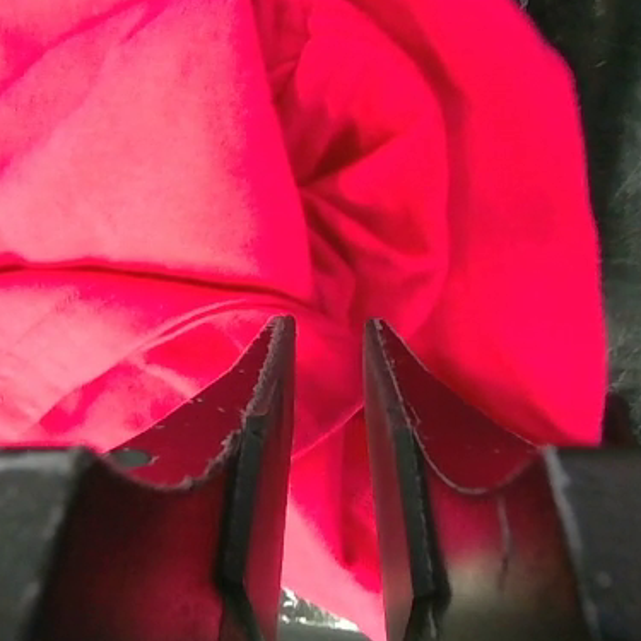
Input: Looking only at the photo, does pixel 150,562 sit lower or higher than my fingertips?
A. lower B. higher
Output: A
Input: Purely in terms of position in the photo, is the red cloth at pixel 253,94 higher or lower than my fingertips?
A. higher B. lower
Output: A
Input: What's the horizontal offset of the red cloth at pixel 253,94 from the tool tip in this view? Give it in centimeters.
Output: 1.4 cm to the left
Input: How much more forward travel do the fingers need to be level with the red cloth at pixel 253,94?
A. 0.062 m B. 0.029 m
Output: B
